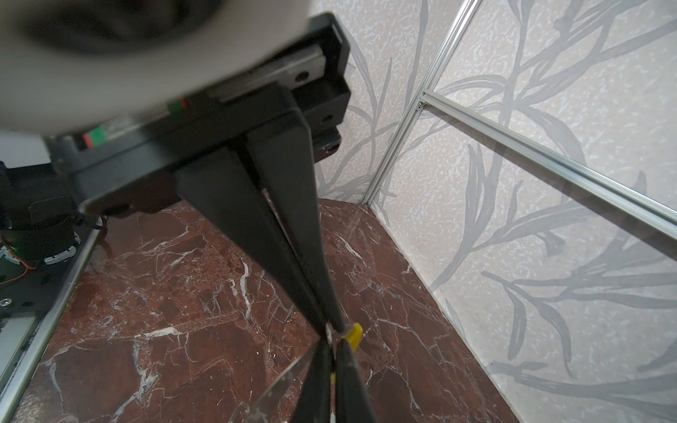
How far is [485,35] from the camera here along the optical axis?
2.020 ft

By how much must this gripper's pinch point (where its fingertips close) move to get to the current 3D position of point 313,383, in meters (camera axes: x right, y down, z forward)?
(-0.004, -0.005, -0.026)

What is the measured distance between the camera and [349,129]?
761mm

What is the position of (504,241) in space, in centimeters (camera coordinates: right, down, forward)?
(39.5, 6.0, 53.9)

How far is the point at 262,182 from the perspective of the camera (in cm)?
8.4

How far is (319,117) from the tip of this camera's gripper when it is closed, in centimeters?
9.4

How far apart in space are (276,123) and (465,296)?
2.200 ft

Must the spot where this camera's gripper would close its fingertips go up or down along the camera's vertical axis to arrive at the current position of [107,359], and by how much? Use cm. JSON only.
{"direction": "down", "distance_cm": 11.7}

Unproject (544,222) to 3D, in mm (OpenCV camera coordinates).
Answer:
(435, 17, 481)

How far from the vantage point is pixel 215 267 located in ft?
1.469

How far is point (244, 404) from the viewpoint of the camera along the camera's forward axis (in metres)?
0.309

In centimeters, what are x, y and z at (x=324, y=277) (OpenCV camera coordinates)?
(-0.2, 2.3, 9.1)

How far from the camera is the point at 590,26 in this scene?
447mm

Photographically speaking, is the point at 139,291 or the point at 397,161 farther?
the point at 397,161

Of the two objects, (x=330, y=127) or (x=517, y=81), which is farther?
(x=517, y=81)

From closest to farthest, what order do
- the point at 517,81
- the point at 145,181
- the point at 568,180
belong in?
the point at 145,181 < the point at 568,180 < the point at 517,81

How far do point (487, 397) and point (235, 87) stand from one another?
63.3cm

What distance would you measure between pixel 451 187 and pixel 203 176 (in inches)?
27.46

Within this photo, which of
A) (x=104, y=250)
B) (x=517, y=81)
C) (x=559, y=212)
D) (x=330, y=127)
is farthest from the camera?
(x=517, y=81)

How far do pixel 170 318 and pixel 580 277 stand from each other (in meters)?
0.695

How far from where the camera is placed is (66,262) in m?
0.347

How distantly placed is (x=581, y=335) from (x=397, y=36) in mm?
741

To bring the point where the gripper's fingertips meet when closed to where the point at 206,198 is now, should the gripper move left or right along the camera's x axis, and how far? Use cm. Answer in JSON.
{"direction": "left", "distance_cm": 3.8}

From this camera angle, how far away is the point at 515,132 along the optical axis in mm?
538

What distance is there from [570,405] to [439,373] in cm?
22.1

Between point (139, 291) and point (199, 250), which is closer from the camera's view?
point (139, 291)

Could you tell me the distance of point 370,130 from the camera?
0.787 metres
